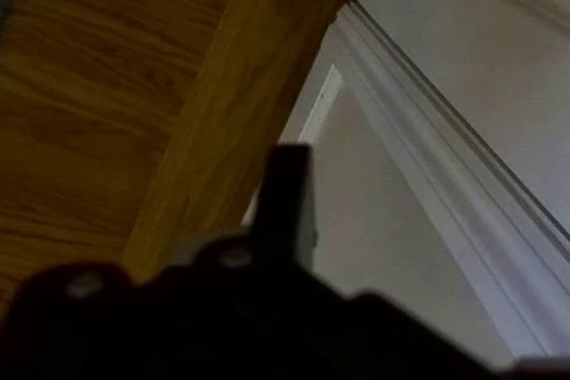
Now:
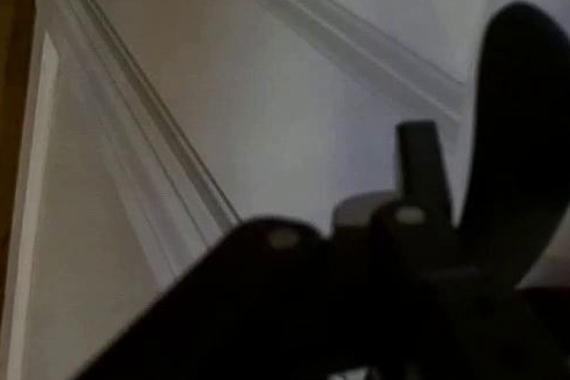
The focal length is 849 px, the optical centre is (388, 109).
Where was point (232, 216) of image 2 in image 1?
[543, 221]
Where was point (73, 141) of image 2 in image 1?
[343, 156]
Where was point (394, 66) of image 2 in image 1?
out of view
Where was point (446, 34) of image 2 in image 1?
out of view
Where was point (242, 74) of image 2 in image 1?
out of view
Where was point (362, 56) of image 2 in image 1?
out of view
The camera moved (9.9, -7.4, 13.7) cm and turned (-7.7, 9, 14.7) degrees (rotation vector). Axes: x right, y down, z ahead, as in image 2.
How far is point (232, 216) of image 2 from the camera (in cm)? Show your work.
Same point in image 1: (543, 221)
Lens distortion: small
Without the rotation = (543, 221) rotated by (7.7, -9, -14.7) degrees = (417, 81)
Parallax in x = 417 - 232 = 185 px
Pixels from centre = 417 - 388 = 29 px
Depth = (focal length * move right - pixels from centre * move ahead) / parallax = (849 * 9.9 - 29 * 13.7) / 185 = (8405.1 - 397.3) / 185 = 8007.8 / 185 = 43.3 cm
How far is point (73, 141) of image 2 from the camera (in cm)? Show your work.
Same point in image 1: (343, 156)
Lens distortion: small
Without the rotation = (343, 156) rotated by (7.7, -9, -14.7) degrees = (207, 70)
Parallax in x = 207 - 73 = 134 px
Pixels from centre = 207 - 388 = -181 px
Depth = (focal length * move right - pixels from centre * move ahead) / parallax = (849 * 9.9 - (-181) * 13.7) / 134 = (8405.1 - (-2479.7)) / 134 = 10884.8 / 134 = 81.2 cm
